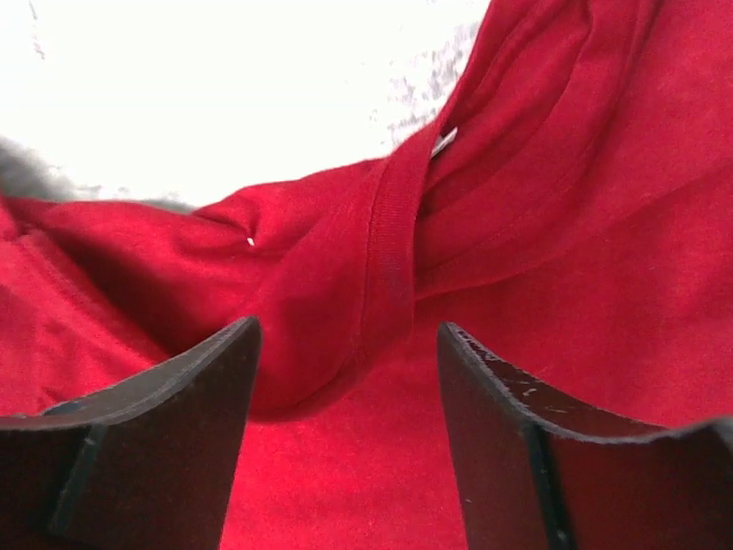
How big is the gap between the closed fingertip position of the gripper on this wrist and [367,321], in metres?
0.01

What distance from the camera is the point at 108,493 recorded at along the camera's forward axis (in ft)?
0.21

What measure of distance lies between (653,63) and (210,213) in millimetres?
168

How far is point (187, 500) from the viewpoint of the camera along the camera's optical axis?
0.304 feet

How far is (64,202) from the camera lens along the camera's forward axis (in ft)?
0.65

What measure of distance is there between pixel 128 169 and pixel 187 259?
5.7cm

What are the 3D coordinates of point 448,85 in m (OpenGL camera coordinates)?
(0.034, 0.078, -0.180)

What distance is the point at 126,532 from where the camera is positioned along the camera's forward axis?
0.07 m

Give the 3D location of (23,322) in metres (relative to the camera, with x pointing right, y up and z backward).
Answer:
(-0.154, -0.020, -0.200)

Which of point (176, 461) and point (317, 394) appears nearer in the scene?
point (176, 461)

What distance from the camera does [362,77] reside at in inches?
7.14

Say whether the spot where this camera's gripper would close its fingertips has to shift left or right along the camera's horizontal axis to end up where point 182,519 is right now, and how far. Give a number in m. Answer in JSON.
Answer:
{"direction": "left", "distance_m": 0.031}

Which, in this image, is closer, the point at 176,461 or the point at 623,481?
the point at 623,481

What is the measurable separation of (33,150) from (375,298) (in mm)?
167

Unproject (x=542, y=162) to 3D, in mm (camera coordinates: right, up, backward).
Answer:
(67, 44, -169)

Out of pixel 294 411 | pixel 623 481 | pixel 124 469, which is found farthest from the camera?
pixel 294 411

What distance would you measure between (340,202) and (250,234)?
4.1 centimetres

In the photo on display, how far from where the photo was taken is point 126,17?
0.18 m

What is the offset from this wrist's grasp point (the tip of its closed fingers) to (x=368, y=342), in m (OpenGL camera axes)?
(0.007, -0.005, -0.007)

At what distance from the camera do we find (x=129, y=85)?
18.8cm

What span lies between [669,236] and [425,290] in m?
0.10

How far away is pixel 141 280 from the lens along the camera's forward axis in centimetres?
18.0

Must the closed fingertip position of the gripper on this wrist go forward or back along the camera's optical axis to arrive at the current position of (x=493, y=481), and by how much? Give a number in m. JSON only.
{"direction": "back", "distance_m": 0.063}

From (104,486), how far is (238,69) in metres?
0.17

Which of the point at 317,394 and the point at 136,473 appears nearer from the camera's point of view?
the point at 136,473

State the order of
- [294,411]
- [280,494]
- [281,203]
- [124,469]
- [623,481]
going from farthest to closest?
[280,494] → [281,203] → [294,411] → [124,469] → [623,481]

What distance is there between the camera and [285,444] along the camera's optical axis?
0.21 metres
